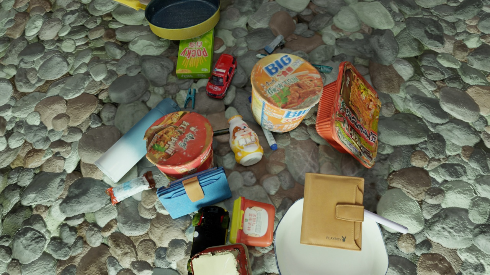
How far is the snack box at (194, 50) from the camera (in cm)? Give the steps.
Opposite edges: (207, 31), (207, 78)
True size across the line of sight ≈ 11.9 cm
Size in the image = 78 - 31 = 47 px
Focal length ≈ 350 px
Distance from the camera = focal length * true size / size in the image = 350 * 11.9 / 47 = 88.6 cm
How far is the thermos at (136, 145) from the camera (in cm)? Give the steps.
Opposite edges: (104, 174), (176, 103)
True size across the line of sight ≈ 22.3 cm
Size in the image = sqrt((176 - 104)^2 + (174 - 103)^2) = 101 px
Distance from the camera = focal length * true size / size in the image = 350 * 22.3 / 101 = 77.3 cm
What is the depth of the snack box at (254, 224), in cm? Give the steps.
Opposite edges: (255, 200), (249, 246)
True size across the line of sight ≈ 8.7 cm
Size in the image = sqrt((255 - 249)^2 + (246 - 200)^2) = 46 px
Distance from the camera = focal length * true size / size in the image = 350 * 8.7 / 46 = 66.2 cm
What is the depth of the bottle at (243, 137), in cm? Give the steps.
Opposite edges: (233, 116), (253, 164)
True size across the line of sight ≈ 11.3 cm
Size in the image = sqrt((253 - 233)^2 + (164 - 116)^2) = 52 px
Distance from the camera = focal length * true size / size in the image = 350 * 11.3 / 52 = 76.1 cm
